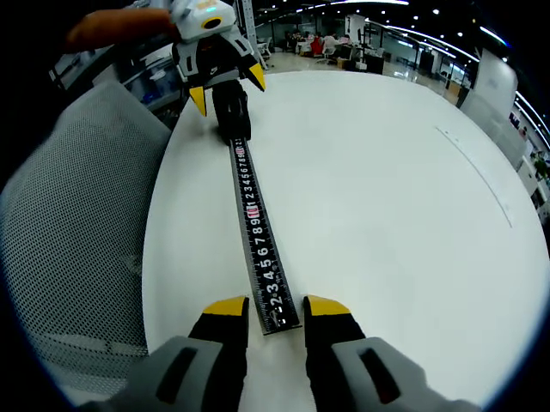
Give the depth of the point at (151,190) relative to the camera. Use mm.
Approximately 242 millimetres
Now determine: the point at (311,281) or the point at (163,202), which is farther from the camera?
The point at (163,202)
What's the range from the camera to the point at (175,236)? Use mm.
Approximately 167 millimetres
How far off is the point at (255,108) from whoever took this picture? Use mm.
Approximately 315 millimetres
